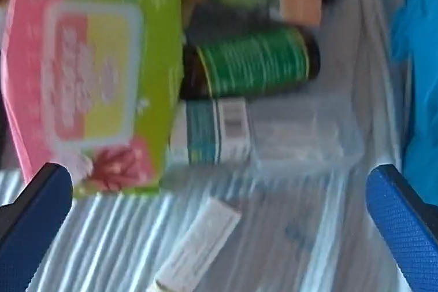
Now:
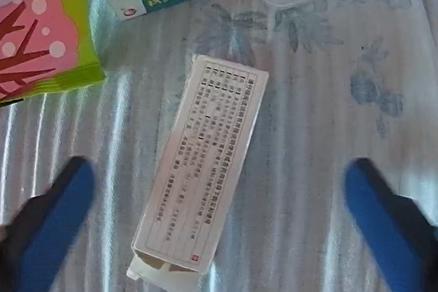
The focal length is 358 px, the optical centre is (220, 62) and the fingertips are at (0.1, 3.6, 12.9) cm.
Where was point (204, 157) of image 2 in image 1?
[200, 246]
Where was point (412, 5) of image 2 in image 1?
[338, 191]
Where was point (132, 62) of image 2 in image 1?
[175, 189]
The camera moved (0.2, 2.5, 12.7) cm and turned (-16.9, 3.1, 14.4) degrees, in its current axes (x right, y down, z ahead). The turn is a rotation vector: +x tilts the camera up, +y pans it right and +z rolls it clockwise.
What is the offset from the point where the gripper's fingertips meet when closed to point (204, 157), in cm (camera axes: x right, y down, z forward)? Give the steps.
Match in image 1: (200, 246)
Lens distortion: too large to triangulate
Estimated depth ≈ 11.1 cm
Right of the camera = (x - centre x) × depth / focal length = (204 - 220) × 11.1 / 358 = -0.5 cm
Down from the camera = (y - centre y) × depth / focal length = (157 - 62) × 11.1 / 358 = 2.9 cm
Offset = (right, down, depth) - fingertips = (-0.5, 2.9, 11.1) - (0.1, 3.6, 12.9) = (-0.6, -0.7, -1.8) cm
Is that point where the fingertips would close? maybe
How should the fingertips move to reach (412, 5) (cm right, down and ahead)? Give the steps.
Match in image 1: (338, 191)
Lens distortion: noticeable, but triangulation still works here
Corrected for the turn = (338, 191) rotated by (16.9, -3.1, -14.4) degrees = (326, 52)
Parallax in x = 326 - 412 = -86 px
Pixels from centre = 326 - 220 = 106 px
Depth = (focal length × move right - pixels from centre × move ahead) / parallax = (358 × 0.2 - 106 × 12.7) / (-86) = (71.6 - 1346.2) / (-86) = -1274.6 / (-86) = 14.8 cm
Right of the camera ≈ 8.9 cm
Down from the camera ≈ -2.7 cm
Offset = (right, down, depth) - fingertips = (8.9, -2.7, 14.8) - (0.1, 3.6, 12.9) = (8.8, -6.3, 1.9) cm
Is that point where the fingertips would close? no
